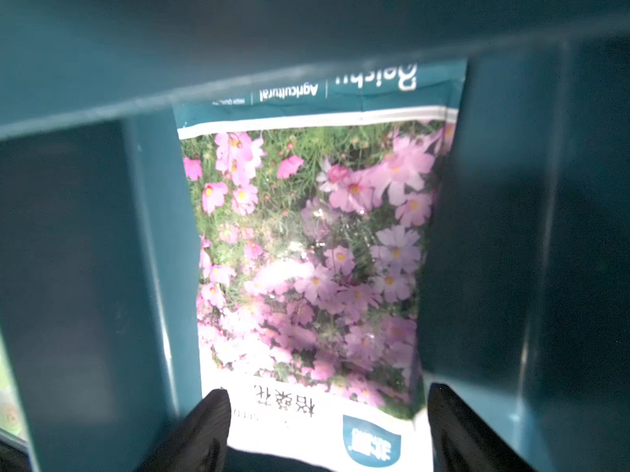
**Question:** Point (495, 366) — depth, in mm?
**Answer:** The distance between the lens and point (495, 366) is 108 mm.

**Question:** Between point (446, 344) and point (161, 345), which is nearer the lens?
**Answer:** Comparing how far point (161, 345) and point (446, 344) are from the camera, the nearer is point (446, 344).

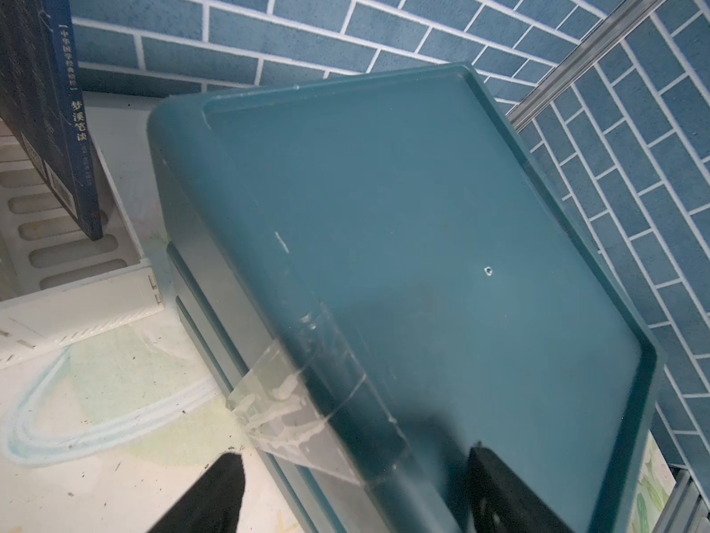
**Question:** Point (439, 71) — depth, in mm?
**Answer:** The distance between the lens and point (439, 71) is 186 mm.

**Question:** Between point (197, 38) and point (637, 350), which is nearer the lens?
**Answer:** Comparing how far point (637, 350) and point (197, 38) are from the camera, the nearer is point (637, 350).

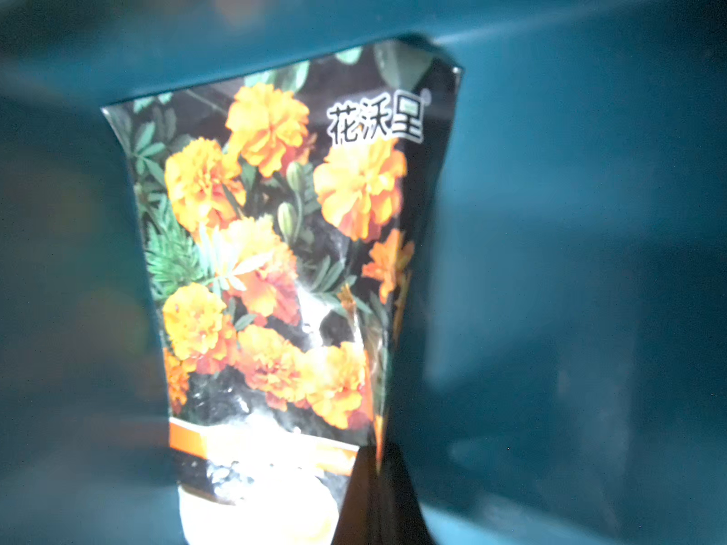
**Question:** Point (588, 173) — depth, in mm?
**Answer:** The distance between the lens and point (588, 173) is 75 mm.

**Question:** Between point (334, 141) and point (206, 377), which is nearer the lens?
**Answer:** Comparing how far point (206, 377) and point (334, 141) are from the camera, the nearer is point (334, 141).

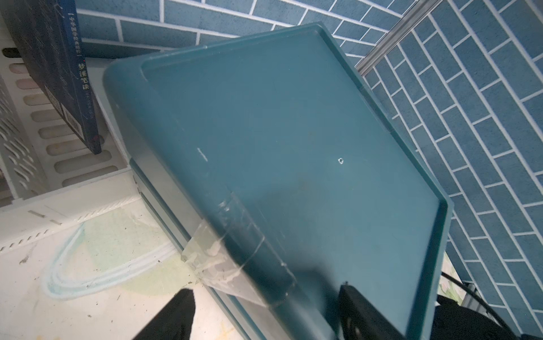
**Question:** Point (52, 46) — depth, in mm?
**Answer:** The distance between the lens and point (52, 46) is 158 mm.

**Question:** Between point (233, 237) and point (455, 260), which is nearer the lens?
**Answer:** Comparing how far point (455, 260) and point (233, 237) are from the camera, the nearer is point (233, 237).

